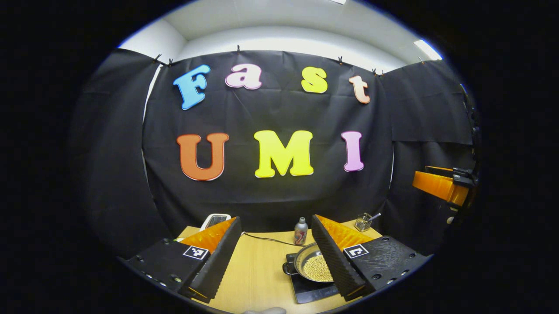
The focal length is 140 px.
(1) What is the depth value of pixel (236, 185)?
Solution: approximately 70.8 cm
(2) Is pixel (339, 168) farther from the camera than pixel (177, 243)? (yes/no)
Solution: yes
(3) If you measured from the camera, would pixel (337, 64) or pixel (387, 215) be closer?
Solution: pixel (387, 215)
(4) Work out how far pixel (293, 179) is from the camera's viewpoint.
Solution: approximately 75.7 cm
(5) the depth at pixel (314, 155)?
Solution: approximately 78.0 cm
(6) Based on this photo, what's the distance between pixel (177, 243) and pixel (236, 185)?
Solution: approximately 66.8 cm
